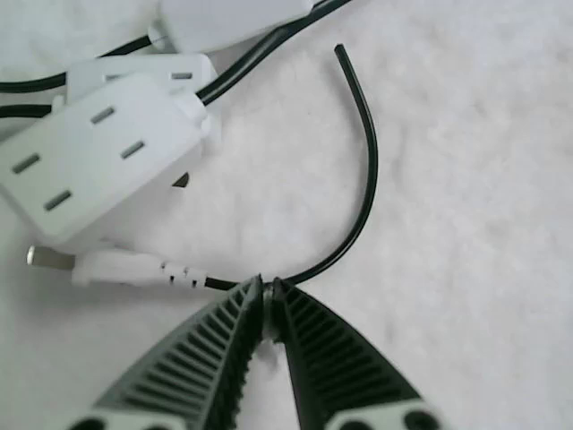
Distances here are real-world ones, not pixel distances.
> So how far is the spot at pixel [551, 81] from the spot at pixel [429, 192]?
~6.5 centimetres.
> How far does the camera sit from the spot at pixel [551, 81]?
~15.8 centimetres.
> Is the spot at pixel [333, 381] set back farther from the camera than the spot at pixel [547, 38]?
No.
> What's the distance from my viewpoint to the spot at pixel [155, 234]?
~15.3 centimetres.
